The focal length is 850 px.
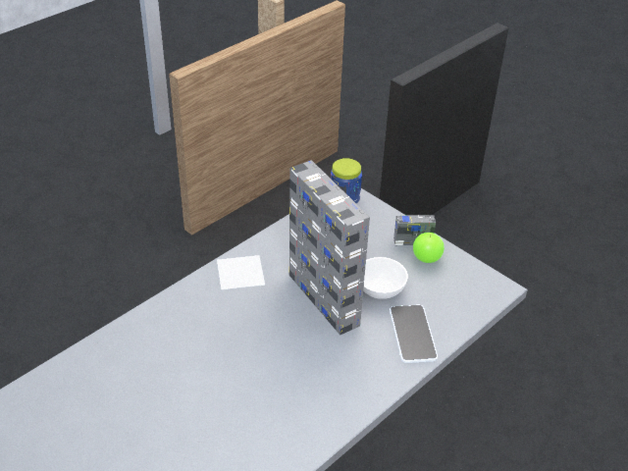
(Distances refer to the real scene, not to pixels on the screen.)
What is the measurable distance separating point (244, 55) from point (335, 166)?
1.127 m

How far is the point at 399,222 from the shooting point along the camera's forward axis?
1987 millimetres

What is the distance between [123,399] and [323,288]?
18.32 inches

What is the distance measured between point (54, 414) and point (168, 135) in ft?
7.775

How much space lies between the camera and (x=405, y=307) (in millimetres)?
1867

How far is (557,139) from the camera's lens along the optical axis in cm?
392.0

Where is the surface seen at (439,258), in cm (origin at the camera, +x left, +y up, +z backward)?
(-28.9, -5.3, -196.7)

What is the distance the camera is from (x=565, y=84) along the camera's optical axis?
4.290 meters

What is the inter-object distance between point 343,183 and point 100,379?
0.751 m

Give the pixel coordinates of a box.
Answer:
(412,228)

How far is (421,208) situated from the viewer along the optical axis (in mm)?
3385

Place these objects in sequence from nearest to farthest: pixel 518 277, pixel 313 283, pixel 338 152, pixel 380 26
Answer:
pixel 313 283 < pixel 518 277 < pixel 338 152 < pixel 380 26

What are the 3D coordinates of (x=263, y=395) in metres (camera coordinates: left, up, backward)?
(0.100, -0.317, -1.686)

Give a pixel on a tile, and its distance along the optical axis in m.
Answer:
[240, 272], 1.947 m

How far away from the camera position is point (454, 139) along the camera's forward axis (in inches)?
130.09

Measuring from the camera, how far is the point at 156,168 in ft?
12.074

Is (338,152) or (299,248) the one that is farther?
(338,152)

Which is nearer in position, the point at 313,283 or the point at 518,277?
the point at 313,283

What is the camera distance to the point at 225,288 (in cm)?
190.5
